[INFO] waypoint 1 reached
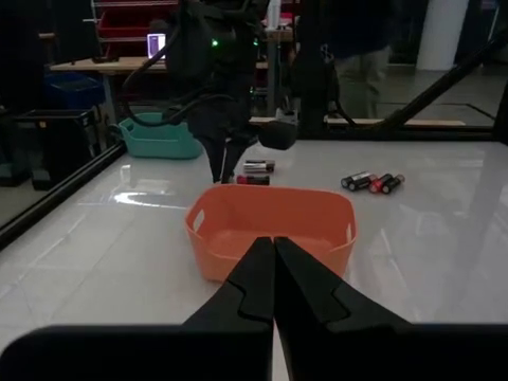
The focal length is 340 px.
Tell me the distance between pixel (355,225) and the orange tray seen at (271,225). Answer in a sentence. Measured point to point, pixel (355,225) and the orange tray seen at (271,225) are 102 millimeters apart.
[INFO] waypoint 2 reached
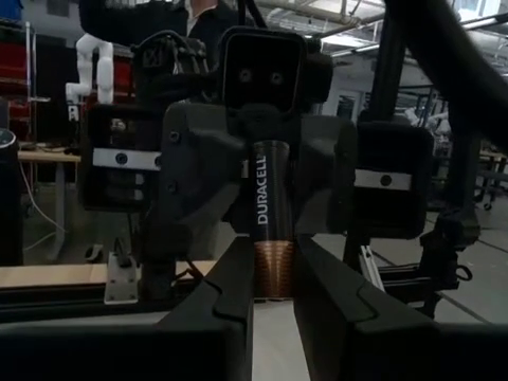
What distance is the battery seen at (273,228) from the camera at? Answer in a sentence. In camera coordinates, the battery seen at (273,228) has a depth of 100 millimeters.
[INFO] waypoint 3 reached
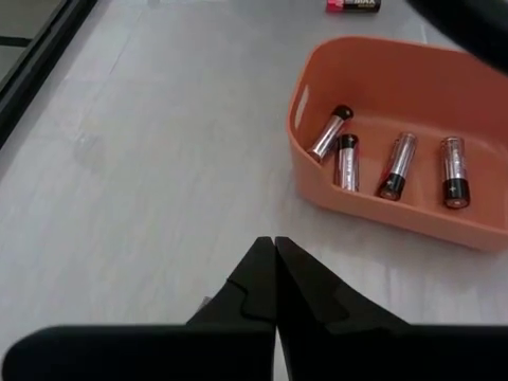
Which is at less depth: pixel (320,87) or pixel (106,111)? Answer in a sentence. Of the two, pixel (320,87) and pixel (106,111), the one nearest the camera is pixel (320,87).
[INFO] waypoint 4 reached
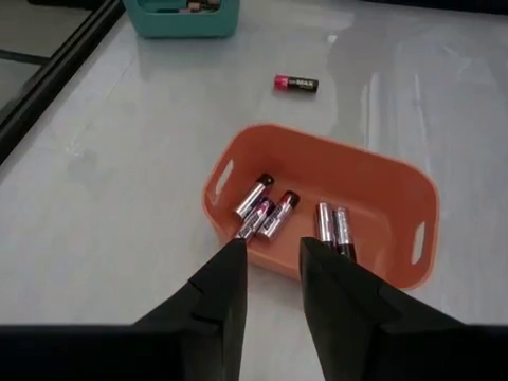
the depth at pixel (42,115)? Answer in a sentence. The distance between the lens and pixel (42,115) is 357 millimeters.
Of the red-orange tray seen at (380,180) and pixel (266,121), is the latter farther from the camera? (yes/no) Yes
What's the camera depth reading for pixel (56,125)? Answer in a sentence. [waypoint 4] Pixel (56,125) is at a depth of 350 millimeters.
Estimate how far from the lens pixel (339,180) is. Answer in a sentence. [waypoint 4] The distance from the camera to pixel (339,180) is 288 millimeters.
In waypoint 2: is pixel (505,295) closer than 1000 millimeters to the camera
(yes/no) No
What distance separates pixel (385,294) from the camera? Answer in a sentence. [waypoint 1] Pixel (385,294) has a depth from the camera of 307 millimeters.
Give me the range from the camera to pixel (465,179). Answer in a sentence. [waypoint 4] Measured from the camera, pixel (465,179) is 327 millimeters away.
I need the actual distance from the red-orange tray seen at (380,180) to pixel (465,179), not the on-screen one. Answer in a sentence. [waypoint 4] The segment joining the red-orange tray seen at (380,180) and pixel (465,179) has a length of 113 millimeters.
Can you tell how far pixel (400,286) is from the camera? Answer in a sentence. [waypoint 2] Seen from the camera, pixel (400,286) lies at a depth of 700 millimeters.
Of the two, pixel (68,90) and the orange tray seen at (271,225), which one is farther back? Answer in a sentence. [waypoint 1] Between pixel (68,90) and the orange tray seen at (271,225), the object deeper in the scene is pixel (68,90).
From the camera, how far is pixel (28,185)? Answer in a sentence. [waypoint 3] From the look of it, pixel (28,185) is 236 millimeters from the camera.
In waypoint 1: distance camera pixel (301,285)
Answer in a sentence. The depth of pixel (301,285) is 73 millimeters.
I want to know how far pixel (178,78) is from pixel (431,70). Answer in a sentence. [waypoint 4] Pixel (178,78) and pixel (431,70) are 305 millimeters apart.
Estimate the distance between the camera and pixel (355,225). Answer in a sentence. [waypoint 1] Pixel (355,225) sits 303 millimeters from the camera.
